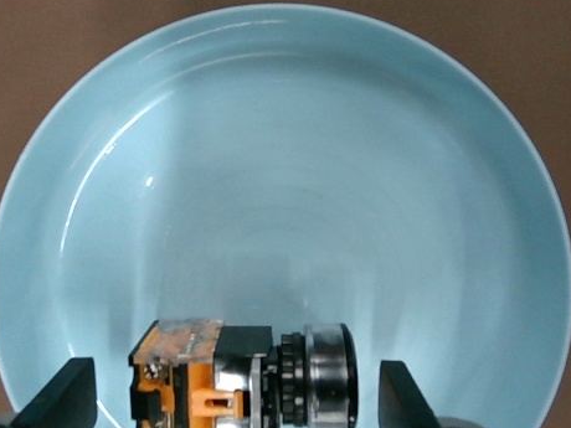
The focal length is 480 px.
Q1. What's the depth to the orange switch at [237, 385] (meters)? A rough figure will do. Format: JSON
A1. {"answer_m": 0.13}

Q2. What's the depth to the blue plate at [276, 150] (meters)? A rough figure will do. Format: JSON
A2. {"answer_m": 0.16}

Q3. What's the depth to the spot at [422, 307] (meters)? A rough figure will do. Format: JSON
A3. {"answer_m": 0.17}

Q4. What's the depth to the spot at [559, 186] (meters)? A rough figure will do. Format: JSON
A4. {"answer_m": 0.17}

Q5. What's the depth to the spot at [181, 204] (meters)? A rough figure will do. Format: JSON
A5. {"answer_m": 0.16}

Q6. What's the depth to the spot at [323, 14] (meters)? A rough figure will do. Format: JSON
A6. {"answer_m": 0.15}

